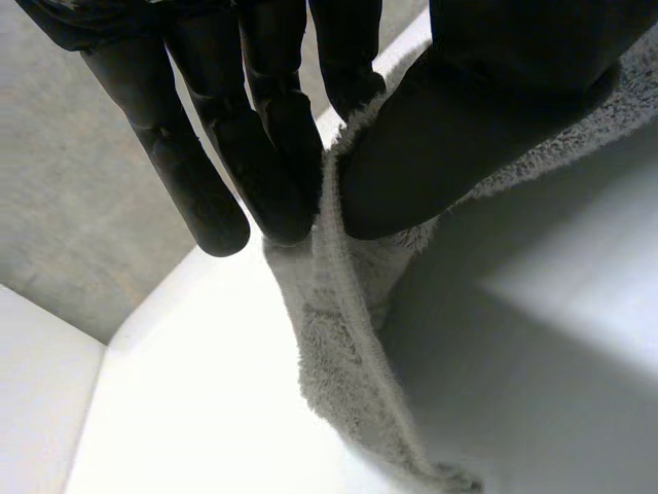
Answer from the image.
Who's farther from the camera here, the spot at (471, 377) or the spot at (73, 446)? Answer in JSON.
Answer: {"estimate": "spot at (73, 446)"}
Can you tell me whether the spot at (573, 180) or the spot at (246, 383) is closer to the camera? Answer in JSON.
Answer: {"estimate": "spot at (573, 180)"}
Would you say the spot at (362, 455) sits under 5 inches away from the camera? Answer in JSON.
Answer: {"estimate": false}
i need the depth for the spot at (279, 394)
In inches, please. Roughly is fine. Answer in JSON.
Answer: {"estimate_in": 9}
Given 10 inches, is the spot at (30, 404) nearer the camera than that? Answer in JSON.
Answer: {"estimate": false}
